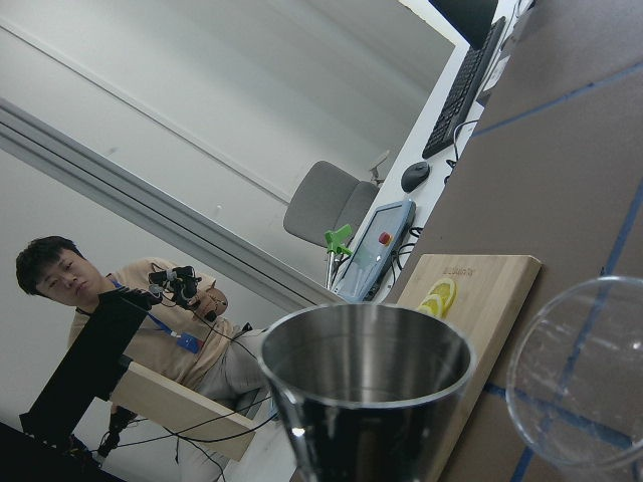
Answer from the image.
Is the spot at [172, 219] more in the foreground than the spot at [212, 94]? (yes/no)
Yes
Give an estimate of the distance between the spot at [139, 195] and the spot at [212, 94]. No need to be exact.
219 centimetres
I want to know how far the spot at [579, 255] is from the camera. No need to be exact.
45 centimetres
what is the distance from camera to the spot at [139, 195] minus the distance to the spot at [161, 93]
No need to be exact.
-193 centimetres
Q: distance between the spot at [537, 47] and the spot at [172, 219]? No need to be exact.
66 centimetres
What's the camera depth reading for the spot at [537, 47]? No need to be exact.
79 centimetres
